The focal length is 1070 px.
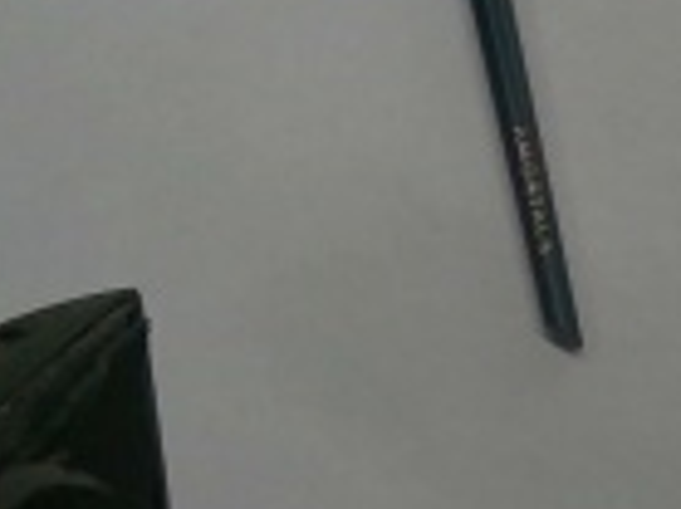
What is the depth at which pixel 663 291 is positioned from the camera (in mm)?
162

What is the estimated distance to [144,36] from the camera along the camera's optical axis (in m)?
0.217

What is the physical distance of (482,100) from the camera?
0.616 feet

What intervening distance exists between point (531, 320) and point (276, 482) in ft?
0.154

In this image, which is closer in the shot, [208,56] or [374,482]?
[374,482]

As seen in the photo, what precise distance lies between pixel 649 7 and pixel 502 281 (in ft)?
0.192

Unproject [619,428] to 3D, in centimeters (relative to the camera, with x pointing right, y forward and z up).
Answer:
(4.2, 15.6, -2.6)

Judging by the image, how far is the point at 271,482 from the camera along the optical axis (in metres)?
0.171

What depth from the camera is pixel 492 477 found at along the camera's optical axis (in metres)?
0.159

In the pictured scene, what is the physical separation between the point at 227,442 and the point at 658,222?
7.7cm

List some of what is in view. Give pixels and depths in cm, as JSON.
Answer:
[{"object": "brush", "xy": [507, 61], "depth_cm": 18.5}]

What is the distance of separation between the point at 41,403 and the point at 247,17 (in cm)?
14.4

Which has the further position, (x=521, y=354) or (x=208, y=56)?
(x=208, y=56)

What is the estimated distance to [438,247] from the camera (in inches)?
7.02

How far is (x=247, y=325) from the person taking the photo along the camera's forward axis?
0.184m

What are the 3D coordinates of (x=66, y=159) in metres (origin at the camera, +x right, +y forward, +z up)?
(-0.048, 0.210, 0.017)

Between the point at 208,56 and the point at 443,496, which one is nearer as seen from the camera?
the point at 443,496

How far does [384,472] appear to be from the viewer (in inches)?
6.50
